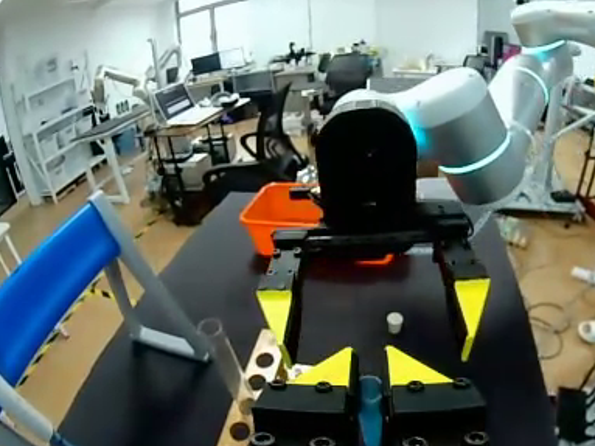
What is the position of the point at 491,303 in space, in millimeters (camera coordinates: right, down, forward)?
(307, 133, 454)

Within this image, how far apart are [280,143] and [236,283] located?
4.144ft

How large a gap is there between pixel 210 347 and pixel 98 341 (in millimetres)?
1745

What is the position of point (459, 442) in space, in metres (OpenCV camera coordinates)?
(0.037, 0.055, 0.061)

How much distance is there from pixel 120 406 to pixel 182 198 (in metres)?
2.20

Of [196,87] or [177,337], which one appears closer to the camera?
[177,337]

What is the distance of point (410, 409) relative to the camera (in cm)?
6.9

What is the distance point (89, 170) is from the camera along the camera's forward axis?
9.770ft

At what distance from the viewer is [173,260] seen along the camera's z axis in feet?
2.25

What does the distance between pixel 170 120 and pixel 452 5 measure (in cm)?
439.0

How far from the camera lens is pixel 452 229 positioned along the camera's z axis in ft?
0.66

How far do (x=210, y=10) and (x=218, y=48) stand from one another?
79.6 cm

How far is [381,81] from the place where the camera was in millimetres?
2413

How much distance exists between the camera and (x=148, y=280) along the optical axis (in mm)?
389

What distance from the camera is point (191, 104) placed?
227.0cm

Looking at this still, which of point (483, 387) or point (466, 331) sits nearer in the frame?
point (466, 331)

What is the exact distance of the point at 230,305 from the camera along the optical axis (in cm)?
55.0

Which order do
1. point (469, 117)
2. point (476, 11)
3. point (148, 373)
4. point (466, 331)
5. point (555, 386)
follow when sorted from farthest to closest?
point (476, 11), point (555, 386), point (148, 373), point (469, 117), point (466, 331)

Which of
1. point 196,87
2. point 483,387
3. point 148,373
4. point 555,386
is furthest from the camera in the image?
point 196,87

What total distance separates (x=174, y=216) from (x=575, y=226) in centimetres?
301.7

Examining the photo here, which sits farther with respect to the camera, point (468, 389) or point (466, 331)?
point (466, 331)

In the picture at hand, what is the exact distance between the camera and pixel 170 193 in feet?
8.14

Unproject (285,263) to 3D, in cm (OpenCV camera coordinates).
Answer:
(-0.8, 2.5, 20.2)
